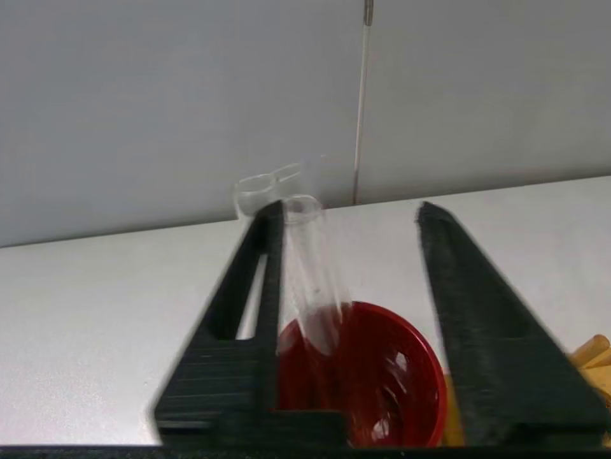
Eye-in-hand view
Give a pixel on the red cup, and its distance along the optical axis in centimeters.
372,376, 22 centimeters
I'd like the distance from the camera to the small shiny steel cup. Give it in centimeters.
I can't see the small shiny steel cup here.
